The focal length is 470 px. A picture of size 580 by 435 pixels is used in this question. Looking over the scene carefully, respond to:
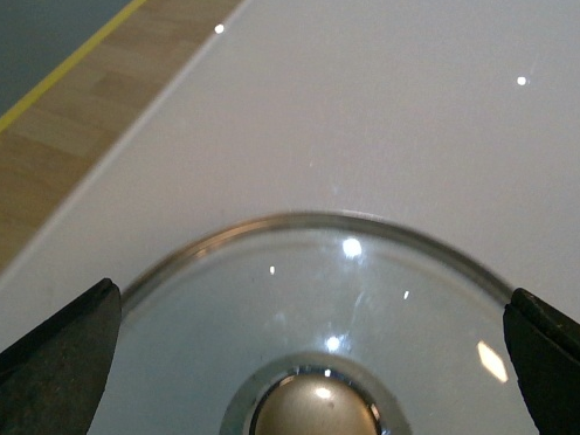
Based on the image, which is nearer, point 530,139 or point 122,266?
point 122,266

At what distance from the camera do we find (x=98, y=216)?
284 mm

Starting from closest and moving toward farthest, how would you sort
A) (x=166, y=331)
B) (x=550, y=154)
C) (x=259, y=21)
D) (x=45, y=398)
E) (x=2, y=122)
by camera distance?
(x=45, y=398)
(x=166, y=331)
(x=550, y=154)
(x=259, y=21)
(x=2, y=122)

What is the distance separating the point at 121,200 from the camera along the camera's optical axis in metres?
0.29

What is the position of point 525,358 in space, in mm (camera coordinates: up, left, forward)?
(-28, -47, 95)

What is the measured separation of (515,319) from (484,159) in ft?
0.75

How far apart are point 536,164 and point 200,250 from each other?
21.8cm

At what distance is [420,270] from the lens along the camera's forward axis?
0.25 meters

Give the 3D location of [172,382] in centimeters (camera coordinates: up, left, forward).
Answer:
(-7.7, 5.5, 21.7)

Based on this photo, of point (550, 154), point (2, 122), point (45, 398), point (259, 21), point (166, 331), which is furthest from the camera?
point (2, 122)

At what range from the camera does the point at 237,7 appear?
1.391 feet

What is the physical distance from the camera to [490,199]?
0.936ft

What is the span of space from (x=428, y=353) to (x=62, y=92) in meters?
1.65

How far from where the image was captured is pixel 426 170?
0.30 m

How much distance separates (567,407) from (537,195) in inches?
9.11

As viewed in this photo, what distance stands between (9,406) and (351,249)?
0.684 ft

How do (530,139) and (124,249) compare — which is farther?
(530,139)

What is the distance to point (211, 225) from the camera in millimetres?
275

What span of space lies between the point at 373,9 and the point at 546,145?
19.6cm

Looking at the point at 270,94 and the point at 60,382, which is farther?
the point at 270,94

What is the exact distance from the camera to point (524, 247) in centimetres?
26.3

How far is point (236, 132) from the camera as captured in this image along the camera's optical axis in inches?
12.86

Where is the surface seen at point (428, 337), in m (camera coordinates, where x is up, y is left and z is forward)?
(-0.057, -0.066, 0.227)
